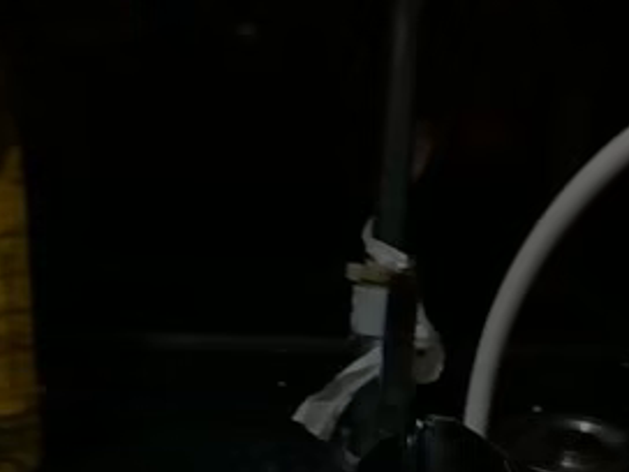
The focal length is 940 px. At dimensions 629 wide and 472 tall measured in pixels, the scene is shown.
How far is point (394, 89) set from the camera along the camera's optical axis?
41.1cm

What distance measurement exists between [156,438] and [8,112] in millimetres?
178

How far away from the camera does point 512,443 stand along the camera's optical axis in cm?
47.4

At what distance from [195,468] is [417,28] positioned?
23.3cm

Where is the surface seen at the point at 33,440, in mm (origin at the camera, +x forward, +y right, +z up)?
(444, -134, -98)

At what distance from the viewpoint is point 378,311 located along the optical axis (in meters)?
0.428

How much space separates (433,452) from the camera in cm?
9.0

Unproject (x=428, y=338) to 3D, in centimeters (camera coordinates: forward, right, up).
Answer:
(40.9, 5.0, -4.6)

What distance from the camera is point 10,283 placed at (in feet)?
1.387

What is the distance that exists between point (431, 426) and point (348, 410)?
331 mm

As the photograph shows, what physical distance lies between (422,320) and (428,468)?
0.325 metres

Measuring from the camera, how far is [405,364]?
0.403 meters

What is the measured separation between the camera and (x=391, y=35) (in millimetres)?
407

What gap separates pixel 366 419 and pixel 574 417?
0.134 m

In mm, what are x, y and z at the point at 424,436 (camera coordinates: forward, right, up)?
(94, 11, -20)

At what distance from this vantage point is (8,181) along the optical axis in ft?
1.362

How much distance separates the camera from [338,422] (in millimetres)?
427
